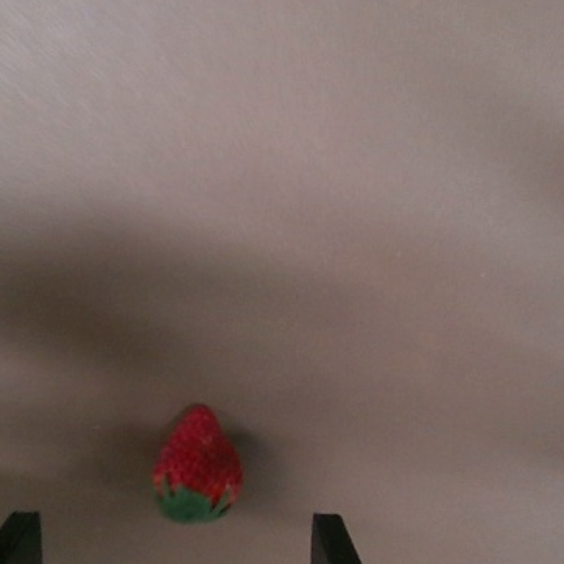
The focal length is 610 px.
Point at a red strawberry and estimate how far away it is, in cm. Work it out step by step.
Pixel: (197, 471)
Edges: (178, 420), (211, 519)
Size in the image = √((211 - 178)² + (519 - 420)²) = 104 px
Real size ≈ 3.5 cm
Depth = focal length × real size / size in the image = 610 × 3.5 / 104 = 20.5 cm
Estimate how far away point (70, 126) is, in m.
0.181
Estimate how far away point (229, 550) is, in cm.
23.5
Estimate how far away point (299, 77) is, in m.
0.195
